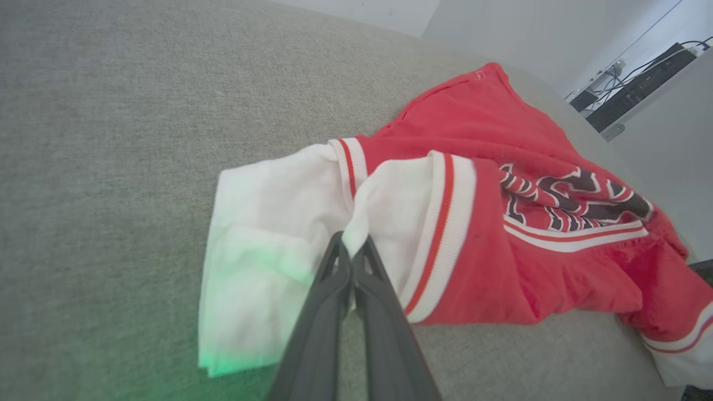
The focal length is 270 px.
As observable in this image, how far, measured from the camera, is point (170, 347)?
8.5cm

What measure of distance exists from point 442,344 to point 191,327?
0.328ft

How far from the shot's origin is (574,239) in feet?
0.577

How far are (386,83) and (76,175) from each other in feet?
0.617

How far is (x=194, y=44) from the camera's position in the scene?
164 mm

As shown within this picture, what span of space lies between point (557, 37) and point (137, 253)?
1.069 metres

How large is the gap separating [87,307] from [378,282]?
93 mm

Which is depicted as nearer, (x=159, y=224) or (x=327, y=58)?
(x=159, y=224)

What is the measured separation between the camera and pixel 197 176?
0.117 meters

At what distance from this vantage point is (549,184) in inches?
7.42

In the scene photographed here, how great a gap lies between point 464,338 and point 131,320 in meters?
0.131

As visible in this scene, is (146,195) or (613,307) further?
(613,307)

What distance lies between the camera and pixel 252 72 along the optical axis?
0.165m

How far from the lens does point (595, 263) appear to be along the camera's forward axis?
16.9 centimetres

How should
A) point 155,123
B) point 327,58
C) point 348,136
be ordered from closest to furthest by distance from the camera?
point 155,123
point 348,136
point 327,58

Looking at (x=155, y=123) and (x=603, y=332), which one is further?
(x=603, y=332)

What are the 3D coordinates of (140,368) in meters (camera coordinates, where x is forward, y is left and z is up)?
(0.080, 0.066, -0.054)

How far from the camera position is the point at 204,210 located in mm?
111

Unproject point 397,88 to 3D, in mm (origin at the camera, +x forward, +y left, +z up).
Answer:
(212, -33, 81)

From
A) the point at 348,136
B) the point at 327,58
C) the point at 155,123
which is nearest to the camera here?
the point at 155,123

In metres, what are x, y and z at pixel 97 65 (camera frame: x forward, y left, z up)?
(0.132, 0.131, 0.064)

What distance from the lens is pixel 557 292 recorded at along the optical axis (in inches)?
5.53

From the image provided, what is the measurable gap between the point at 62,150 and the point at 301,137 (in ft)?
0.327
